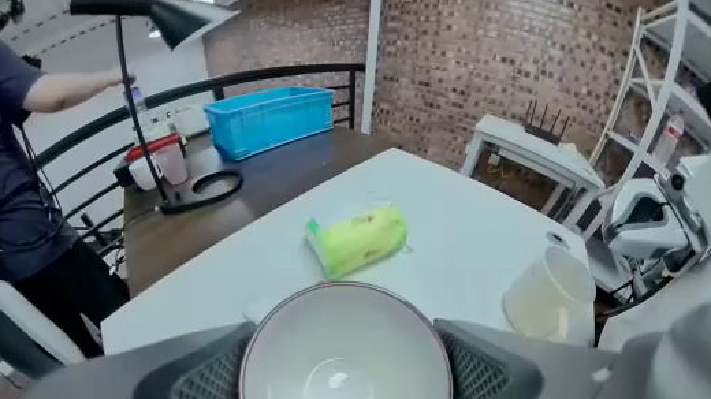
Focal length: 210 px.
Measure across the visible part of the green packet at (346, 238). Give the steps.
True span ≈ 13.8 cm
Endpoints: (315, 253), (402, 213)
Span in the image = √((402 - 315)² + (253 - 213)²) = 96 px
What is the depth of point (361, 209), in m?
0.293
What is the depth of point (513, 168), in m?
1.513
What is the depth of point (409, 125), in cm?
206.4
